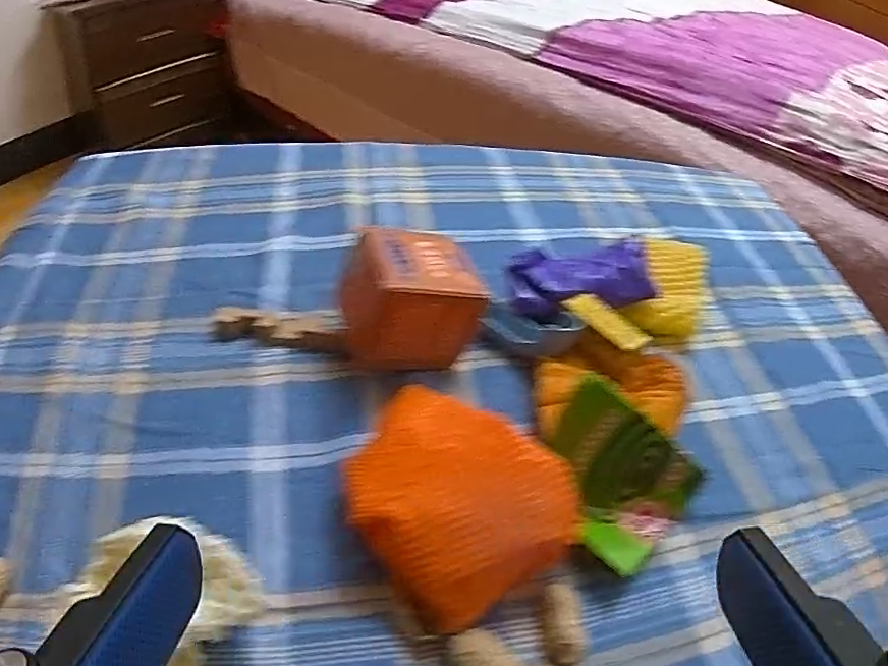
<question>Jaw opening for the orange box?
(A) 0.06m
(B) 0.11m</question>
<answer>(A) 0.06m</answer>
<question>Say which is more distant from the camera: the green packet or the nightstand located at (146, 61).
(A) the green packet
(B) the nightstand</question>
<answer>(B) the nightstand</answer>
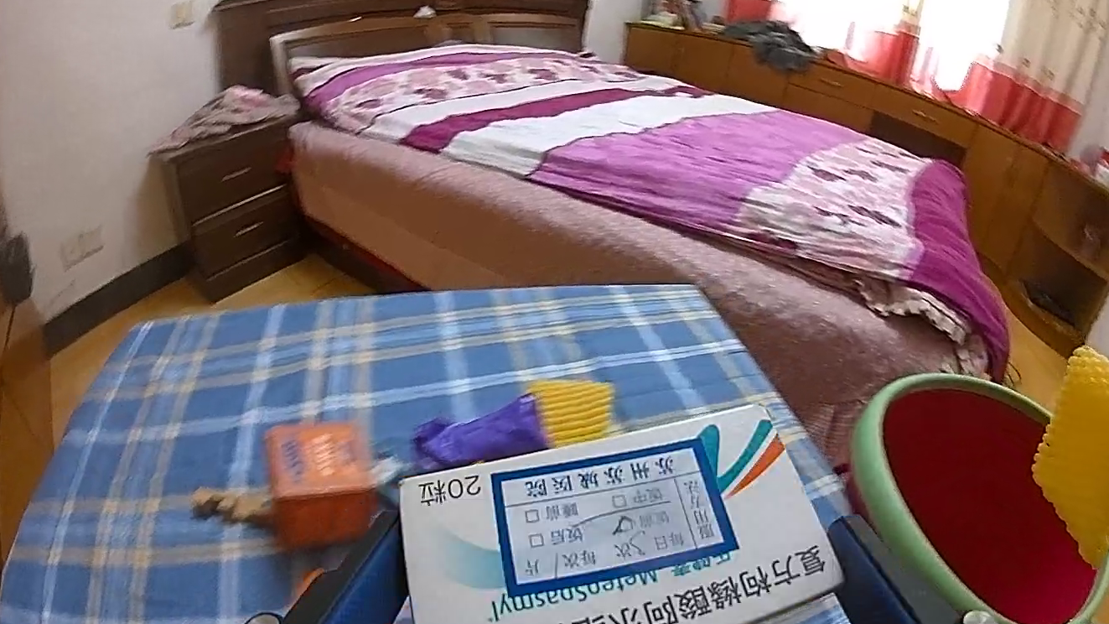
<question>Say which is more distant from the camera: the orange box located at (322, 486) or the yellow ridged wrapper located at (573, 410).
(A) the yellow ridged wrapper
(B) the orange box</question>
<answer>(A) the yellow ridged wrapper</answer>
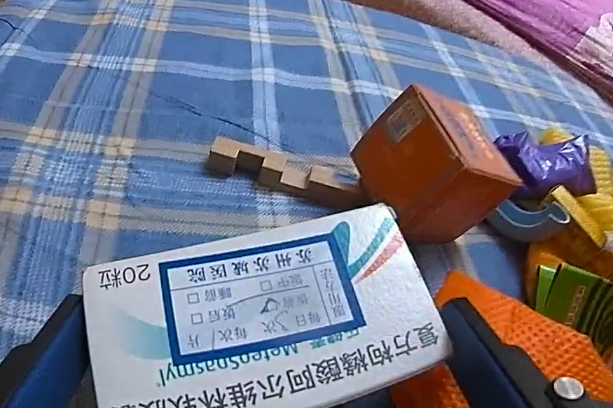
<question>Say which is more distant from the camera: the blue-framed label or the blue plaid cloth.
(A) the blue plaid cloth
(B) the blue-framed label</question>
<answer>(A) the blue plaid cloth</answer>
